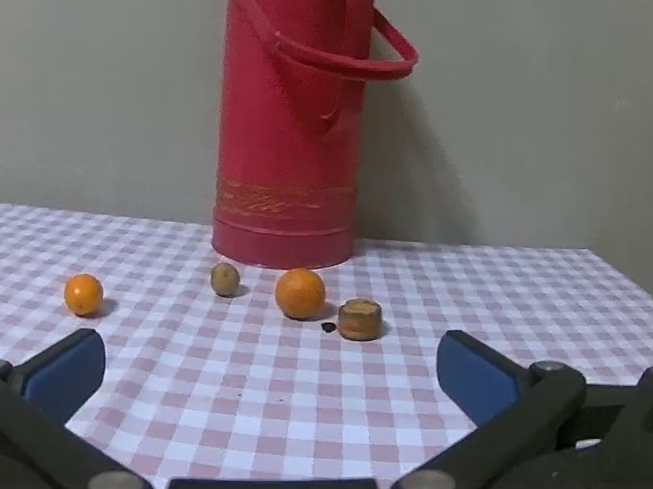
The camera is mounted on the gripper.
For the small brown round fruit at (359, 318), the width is 0.03 m.
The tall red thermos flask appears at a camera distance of 0.46 m.
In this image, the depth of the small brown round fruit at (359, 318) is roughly 0.38 m.
